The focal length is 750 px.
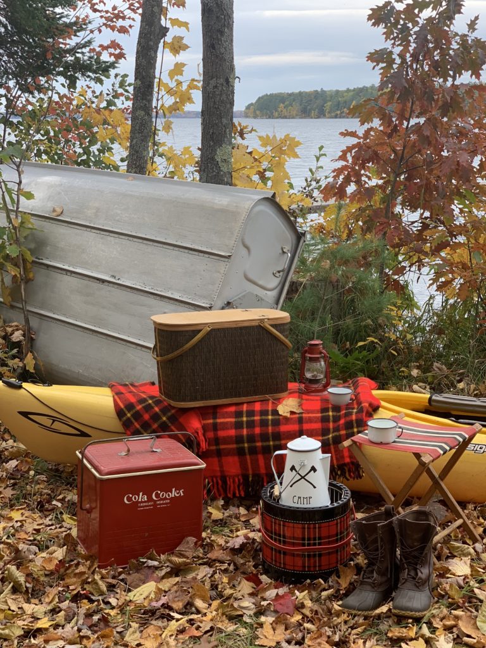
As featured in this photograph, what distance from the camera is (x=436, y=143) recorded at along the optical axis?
18.1ft

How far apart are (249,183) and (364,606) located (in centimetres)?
425

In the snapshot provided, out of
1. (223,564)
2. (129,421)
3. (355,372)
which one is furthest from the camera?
(355,372)

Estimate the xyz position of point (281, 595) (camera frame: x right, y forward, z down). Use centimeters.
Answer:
(16, 301, 109)

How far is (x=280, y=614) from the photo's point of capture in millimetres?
2895

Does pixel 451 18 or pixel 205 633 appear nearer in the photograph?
pixel 205 633

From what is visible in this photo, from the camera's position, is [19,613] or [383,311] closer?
[19,613]

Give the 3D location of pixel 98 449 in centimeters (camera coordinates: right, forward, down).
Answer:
(-68, 354, 59)

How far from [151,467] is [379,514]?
1010mm

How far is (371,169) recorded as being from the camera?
607cm

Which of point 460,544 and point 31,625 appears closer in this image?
point 31,625

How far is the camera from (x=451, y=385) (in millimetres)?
5070

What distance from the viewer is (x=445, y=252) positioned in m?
5.49

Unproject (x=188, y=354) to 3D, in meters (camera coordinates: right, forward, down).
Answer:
(-0.28, 3.88, 0.16)

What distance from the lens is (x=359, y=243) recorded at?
5586 millimetres

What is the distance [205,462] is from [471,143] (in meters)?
3.11

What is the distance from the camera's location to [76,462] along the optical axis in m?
4.21

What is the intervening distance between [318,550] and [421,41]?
3.87m

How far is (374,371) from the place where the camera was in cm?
519

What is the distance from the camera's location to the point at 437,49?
5488 millimetres

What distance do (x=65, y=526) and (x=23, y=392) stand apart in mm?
811

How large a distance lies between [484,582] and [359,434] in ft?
2.75

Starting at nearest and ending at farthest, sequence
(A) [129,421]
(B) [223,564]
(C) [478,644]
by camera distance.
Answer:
(C) [478,644] < (B) [223,564] < (A) [129,421]
